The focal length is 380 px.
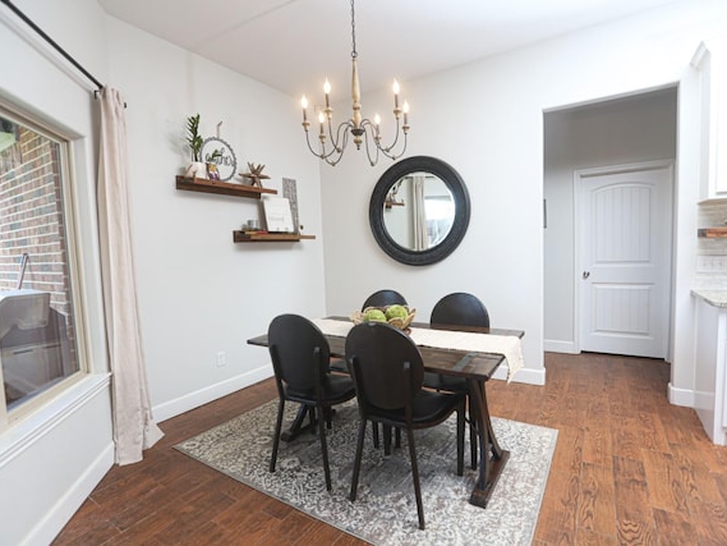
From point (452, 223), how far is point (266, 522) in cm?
281

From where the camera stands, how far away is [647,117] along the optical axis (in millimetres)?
3833

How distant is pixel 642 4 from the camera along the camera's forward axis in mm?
2672

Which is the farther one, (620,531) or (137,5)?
(137,5)

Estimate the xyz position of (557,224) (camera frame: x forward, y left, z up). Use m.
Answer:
(4.34, -2.22, 0.56)

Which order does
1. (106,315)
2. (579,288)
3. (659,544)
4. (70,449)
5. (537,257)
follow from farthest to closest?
(579,288), (537,257), (106,315), (70,449), (659,544)

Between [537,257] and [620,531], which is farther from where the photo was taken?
[537,257]

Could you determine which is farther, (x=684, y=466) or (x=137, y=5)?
(x=137, y=5)

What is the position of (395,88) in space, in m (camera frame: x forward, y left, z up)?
(1.84, -0.16, 0.89)

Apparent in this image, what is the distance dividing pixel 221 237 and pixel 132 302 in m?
1.08

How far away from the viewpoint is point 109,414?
2317mm

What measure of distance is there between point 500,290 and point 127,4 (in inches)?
140

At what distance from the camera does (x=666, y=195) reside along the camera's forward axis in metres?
3.86

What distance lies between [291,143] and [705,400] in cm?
408

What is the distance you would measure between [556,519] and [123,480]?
228 cm

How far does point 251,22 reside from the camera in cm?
274

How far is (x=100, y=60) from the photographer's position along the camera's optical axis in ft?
8.07

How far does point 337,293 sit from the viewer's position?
4.44 meters

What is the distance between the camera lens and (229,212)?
3.40 meters

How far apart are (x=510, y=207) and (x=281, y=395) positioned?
2.50 metres

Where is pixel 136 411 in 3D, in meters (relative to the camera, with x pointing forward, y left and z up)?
(2.40, 1.44, -0.87)

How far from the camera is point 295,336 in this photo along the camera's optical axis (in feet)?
6.57

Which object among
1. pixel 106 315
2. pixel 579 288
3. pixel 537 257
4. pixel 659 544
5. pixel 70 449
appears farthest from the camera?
pixel 579 288
